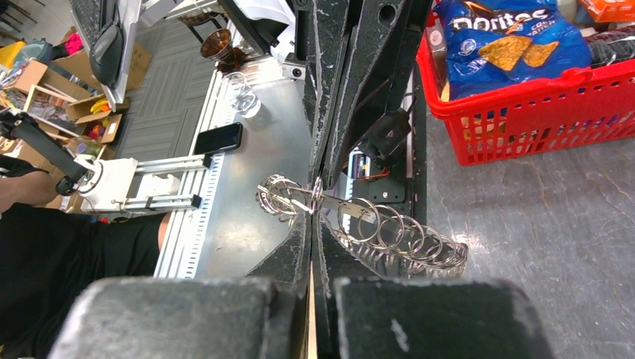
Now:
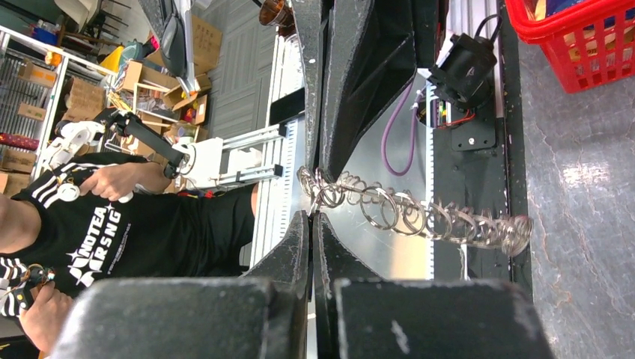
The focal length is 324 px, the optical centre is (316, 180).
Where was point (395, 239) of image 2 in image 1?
hidden
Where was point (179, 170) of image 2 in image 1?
[77, 187]
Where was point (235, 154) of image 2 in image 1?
[148, 179]
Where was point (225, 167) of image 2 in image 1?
[134, 191]
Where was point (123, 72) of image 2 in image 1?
[19, 69]
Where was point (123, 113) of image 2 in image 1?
[14, 112]
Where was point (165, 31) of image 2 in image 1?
[102, 37]
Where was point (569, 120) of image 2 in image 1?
[460, 187]
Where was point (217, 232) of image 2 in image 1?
[110, 263]
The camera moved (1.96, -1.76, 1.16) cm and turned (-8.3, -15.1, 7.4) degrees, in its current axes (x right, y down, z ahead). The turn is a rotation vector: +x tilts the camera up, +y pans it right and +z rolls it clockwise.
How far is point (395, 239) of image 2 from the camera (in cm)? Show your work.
Same point in image 1: hidden, so can't triangulate
Estimated depth ≈ 60.2 cm
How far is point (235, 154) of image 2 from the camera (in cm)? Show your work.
Same point in image 1: (148, 179)
Lens distortion: small
Without the rotation = (148, 179) rotated by (8.3, 15.1, -7.4) degrees = (243, 149)
Shift in x = 243 − 235 = 8 px, too small to triangulate
Estimated depth ≈ 98.0 cm
